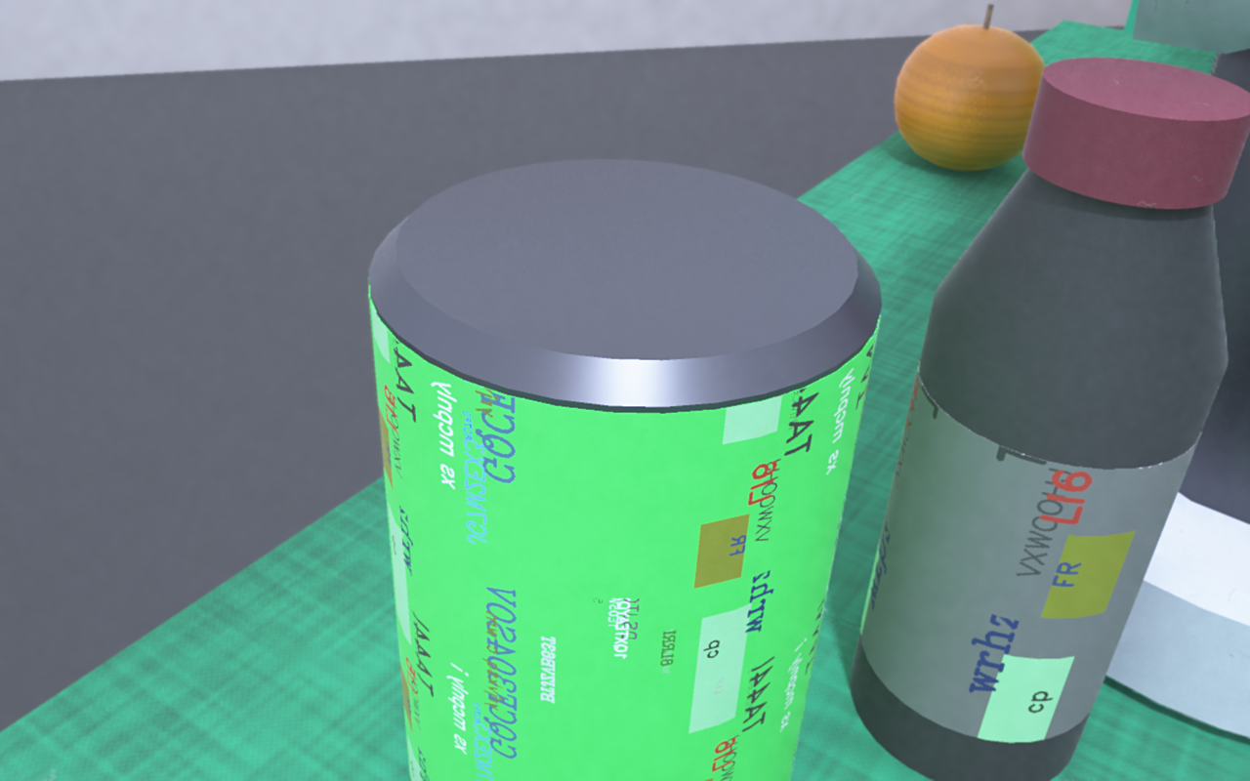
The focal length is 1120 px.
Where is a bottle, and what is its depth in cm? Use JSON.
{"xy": [1051, 425], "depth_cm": 17.3}
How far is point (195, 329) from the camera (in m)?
1.958
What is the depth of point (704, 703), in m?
0.164
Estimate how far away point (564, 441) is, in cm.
13.6
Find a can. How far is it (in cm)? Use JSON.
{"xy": [614, 468], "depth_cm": 13.8}
